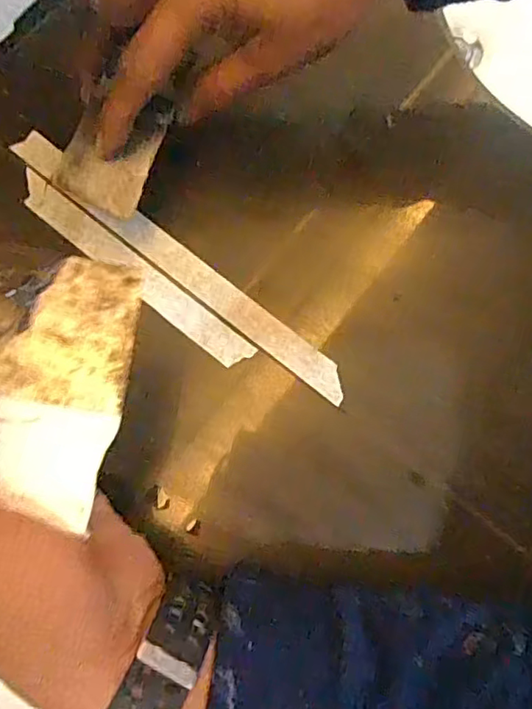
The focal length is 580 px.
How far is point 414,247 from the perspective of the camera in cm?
36.0

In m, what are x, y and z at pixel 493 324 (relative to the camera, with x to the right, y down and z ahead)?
(0.138, -0.019, 0.353)

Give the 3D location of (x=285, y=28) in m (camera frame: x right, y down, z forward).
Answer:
(0.009, -0.151, 0.263)

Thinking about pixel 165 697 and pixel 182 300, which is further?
pixel 182 300

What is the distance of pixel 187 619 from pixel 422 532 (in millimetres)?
136

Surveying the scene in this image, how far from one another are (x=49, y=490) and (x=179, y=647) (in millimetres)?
73

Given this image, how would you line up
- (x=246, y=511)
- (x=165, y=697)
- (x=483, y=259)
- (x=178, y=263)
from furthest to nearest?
(x=483, y=259), (x=178, y=263), (x=246, y=511), (x=165, y=697)

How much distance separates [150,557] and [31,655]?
5.6 centimetres

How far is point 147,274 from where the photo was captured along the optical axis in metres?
0.325

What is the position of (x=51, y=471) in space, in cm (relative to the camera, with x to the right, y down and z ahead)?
(-8.0, 4.4, 21.5)

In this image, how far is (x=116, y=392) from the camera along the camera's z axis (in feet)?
0.736

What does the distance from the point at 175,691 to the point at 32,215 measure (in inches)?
10.30

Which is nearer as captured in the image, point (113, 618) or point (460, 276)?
point (113, 618)

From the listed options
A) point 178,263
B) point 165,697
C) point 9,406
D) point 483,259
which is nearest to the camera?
point 165,697

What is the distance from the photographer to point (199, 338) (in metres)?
0.320

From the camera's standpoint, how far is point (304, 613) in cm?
24.3

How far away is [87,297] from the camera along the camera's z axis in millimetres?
229

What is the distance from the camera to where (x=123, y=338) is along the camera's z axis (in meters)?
0.228

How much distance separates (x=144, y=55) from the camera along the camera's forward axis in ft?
0.877

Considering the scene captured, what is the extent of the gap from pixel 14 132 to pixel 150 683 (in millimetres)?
309

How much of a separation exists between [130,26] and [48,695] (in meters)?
0.287

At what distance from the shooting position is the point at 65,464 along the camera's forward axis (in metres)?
0.217
